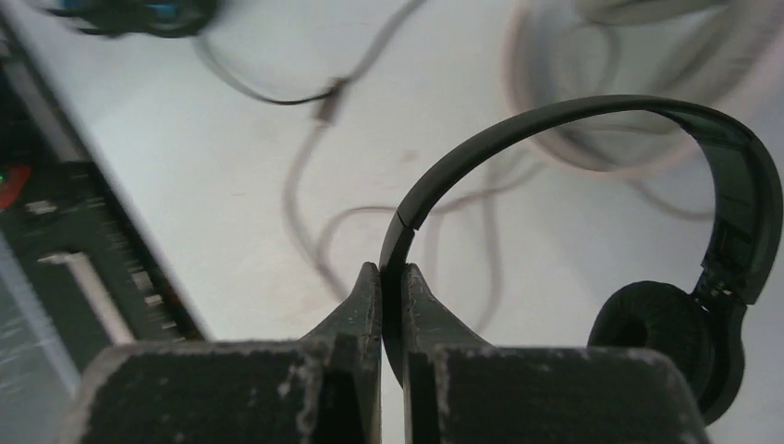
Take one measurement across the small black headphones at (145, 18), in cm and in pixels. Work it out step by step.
Actual size ≈ 14.5 cm
Opposite edges: (63, 18), (212, 18)
Size in the image = 212 - 63 = 149 px
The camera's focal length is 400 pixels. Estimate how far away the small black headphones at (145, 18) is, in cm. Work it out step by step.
Depth = focal length * actual size / size in the image = 400 * 14.5 / 149 = 38.9 cm
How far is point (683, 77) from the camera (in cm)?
34.8
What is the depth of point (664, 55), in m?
0.35
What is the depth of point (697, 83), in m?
0.35
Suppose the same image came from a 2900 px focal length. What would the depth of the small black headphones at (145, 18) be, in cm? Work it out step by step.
Depth = focal length * actual size / size in the image = 2900 * 14.5 / 149 = 282.2 cm
